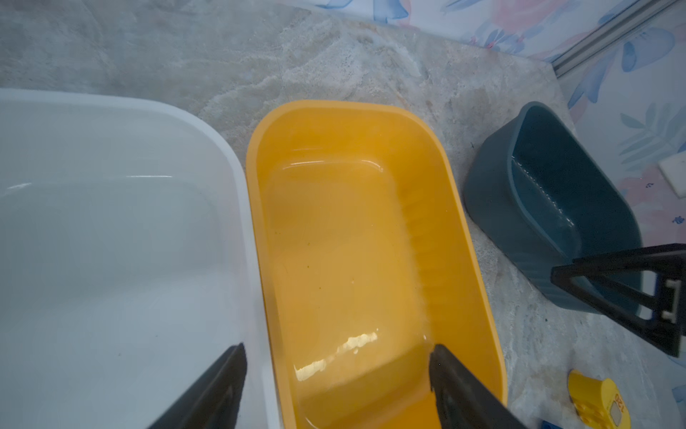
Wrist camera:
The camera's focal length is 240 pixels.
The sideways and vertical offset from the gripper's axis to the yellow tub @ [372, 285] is 0.034 m to the right and 0.064 m down.
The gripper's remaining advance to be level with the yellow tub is 0.113 m.
